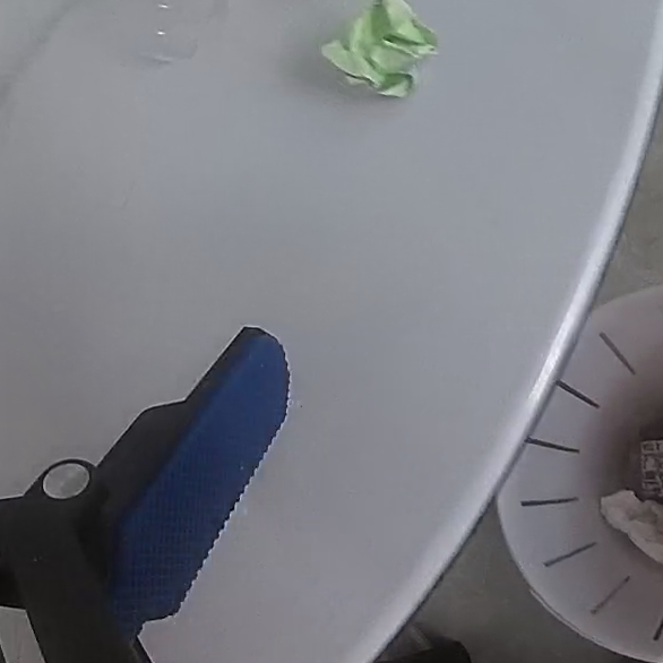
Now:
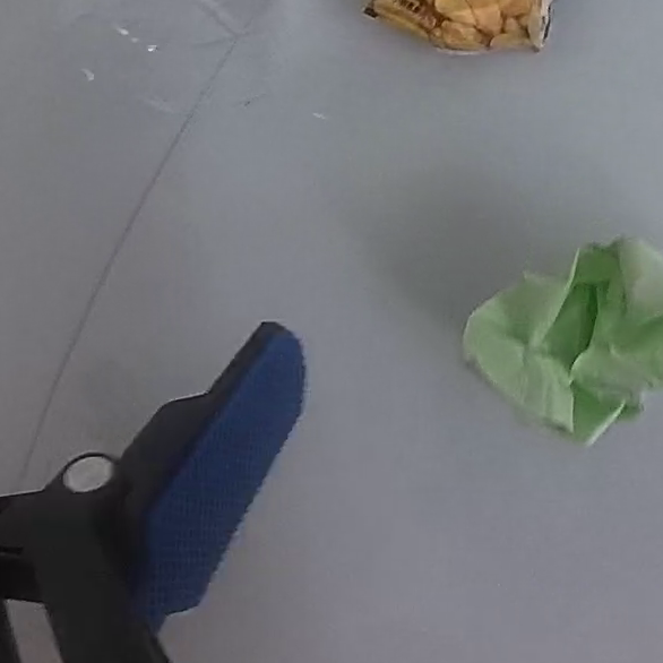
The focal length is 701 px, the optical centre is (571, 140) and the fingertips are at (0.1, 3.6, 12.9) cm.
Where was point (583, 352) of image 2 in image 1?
[375, 48]
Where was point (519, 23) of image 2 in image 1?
out of view
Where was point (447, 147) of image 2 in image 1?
[320, 18]
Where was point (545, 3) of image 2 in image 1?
out of view
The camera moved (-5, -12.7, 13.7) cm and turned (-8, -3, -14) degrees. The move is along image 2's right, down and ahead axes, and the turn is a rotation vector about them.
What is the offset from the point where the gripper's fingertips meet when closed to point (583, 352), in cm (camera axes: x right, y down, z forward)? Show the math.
Same point in image 1: (375, 48)
Lens distortion: small
With the camera's turn undone = (375, 48) rotated by (8, 3, 14) degrees = (449, -93)
Shift in y = -93 - 352 = -445 px
Pixels from centre = -93 - 140 = -233 px
Depth = (focal length · move down - pixels from centre · move ahead) / shift = (701 · (-12.7) - (-233) · 13.7) / (-445) = (-8902.7 - (-3192.1)) / (-445) = -5710.6 / (-445) = 12.8 cm
Right of the camera = (x - centre x) · depth / focal length = (583 - 571) · 12.8 / 701 = 0.2 cm
Down from the camera = (y - centre y) · depth / focal length = (352 - 140) · 12.8 / 701 = 3.9 cm
Offset = (right, down, depth) - fingertips = (0.2, 3.9, 12.8) - (0.1, 3.6, 12.9) = (0.1, 0.3, -0.1) cm
Would the fingertips close on that exact spot? yes
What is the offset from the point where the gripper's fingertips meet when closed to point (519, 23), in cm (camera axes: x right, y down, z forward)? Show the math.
Same point in image 1: out of view, so can't triangulate
Depth by eye ≈ 17.0 cm
Right of the camera = (x - centre x) · depth / focal length = (519 - 571) · 17.0 / 701 = -1.3 cm
Down from the camera = (y - centre y) · depth / focal length = (23 - 140) · 17.0 / 701 = -2.8 cm
Offset = (right, down, depth) - fingertips = (-1.3, -2.8, 17.0) - (0.1, 3.6, 12.9) = (-1.4, -6.4, 4.1) cm
Would the fingertips close on that exact spot? no
